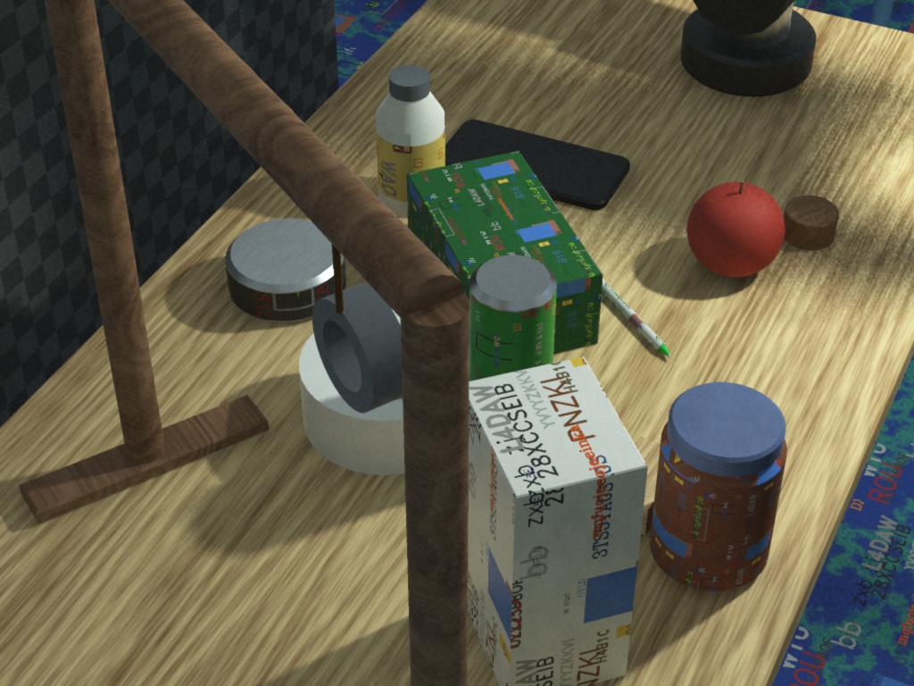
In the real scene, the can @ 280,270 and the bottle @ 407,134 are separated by 15 centimeters, point to point.
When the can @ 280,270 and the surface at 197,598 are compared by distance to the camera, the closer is the surface at 197,598.
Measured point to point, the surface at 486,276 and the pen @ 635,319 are 20 centimeters apart.
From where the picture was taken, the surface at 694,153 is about 135 centimeters away.
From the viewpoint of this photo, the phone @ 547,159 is 133 centimeters away.
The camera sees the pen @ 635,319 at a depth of 118 centimeters.
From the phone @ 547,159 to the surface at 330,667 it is 52 centimeters.
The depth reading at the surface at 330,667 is 96 centimeters.
